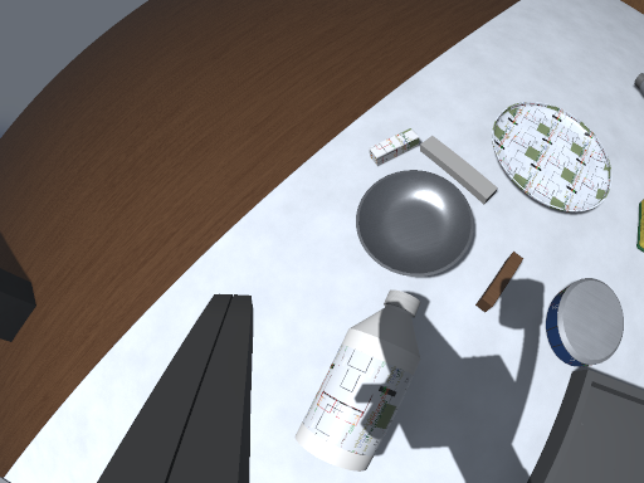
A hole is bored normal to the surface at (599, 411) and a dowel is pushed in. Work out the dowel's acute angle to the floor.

90 deg

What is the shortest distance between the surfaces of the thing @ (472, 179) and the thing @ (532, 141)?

2.2 centimetres

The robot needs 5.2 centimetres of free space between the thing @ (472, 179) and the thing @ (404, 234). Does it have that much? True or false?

False

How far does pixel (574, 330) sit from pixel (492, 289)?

9.1 centimetres

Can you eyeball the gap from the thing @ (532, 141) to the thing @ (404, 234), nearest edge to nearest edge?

7.0 centimetres

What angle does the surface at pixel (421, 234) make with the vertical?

90 deg

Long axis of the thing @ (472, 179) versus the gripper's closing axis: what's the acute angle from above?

52 deg

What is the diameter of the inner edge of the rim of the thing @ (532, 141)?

17.1 centimetres

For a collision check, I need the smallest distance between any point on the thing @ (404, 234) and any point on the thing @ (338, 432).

2.1 centimetres

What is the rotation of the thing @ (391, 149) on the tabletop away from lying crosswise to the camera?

26 deg

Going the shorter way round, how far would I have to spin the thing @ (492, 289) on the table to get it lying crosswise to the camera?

46 deg

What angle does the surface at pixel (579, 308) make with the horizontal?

0 deg

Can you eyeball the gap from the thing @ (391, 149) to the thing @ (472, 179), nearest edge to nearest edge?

0.6 centimetres

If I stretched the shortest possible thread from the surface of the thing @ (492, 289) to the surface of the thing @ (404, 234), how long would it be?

3.9 centimetres

